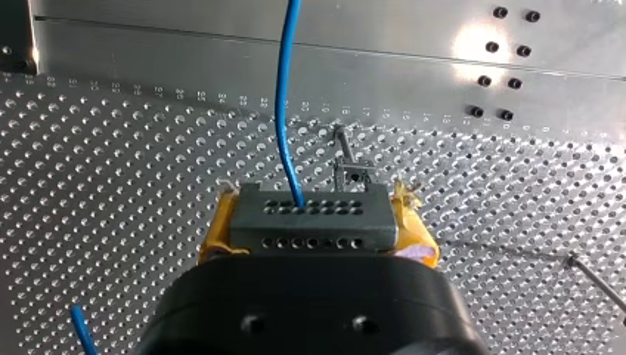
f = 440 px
camera to the spot at x=99, y=61 distance pls
(a) 41 cm
(b) 181 cm
(c) 86 cm
(d) 19 cm
-> (a)
How far is the spot at x=102, y=339 from where the picture was taken?
(a) 101 cm
(b) 194 cm
(c) 371 cm
(d) 53 cm
-> (d)
Give me the range from the camera to the spot at x=189, y=104.
(a) 43 cm
(b) 68 cm
-> (a)
